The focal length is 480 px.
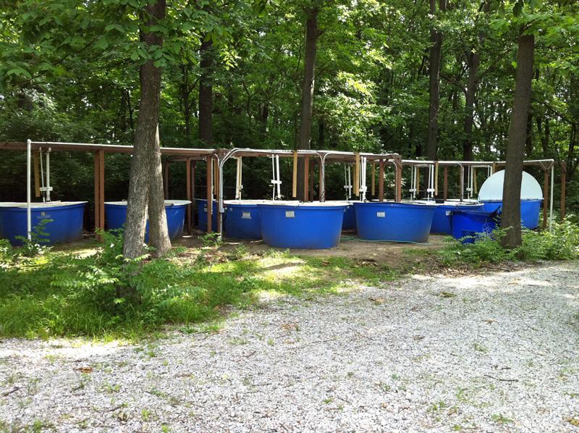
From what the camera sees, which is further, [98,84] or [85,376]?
[98,84]

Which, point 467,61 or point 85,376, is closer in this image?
point 85,376

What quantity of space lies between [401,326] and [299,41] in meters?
14.9

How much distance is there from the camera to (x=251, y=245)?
11.4 metres

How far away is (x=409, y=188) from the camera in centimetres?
2178

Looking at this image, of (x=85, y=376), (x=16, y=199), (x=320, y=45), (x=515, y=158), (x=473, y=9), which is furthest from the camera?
(x=473, y=9)

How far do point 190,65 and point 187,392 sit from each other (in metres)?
13.7

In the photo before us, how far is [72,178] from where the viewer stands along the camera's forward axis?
530 inches

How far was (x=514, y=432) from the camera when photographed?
2.95m

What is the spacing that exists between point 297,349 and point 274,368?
22.0 inches

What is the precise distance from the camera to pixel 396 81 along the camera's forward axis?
26.0 meters

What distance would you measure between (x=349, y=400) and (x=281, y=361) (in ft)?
2.99

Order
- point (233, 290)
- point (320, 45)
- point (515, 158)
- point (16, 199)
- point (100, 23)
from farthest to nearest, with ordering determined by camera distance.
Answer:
point (320, 45)
point (16, 199)
point (515, 158)
point (233, 290)
point (100, 23)

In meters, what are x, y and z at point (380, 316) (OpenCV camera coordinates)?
(1.09, 1.20, 5.73)

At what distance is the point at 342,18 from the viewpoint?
46.6 feet

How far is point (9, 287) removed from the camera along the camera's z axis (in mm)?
5977

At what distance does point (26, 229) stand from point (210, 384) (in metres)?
8.41

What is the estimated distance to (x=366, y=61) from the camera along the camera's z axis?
17.8 m

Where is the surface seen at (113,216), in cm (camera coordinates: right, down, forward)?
(-426, 1, 1157)

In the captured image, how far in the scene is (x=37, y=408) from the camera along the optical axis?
315cm

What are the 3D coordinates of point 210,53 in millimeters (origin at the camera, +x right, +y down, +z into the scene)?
(-2630, -5441, 15969)

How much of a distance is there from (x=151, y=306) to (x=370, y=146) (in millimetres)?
15236

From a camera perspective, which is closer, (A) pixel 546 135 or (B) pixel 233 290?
(B) pixel 233 290
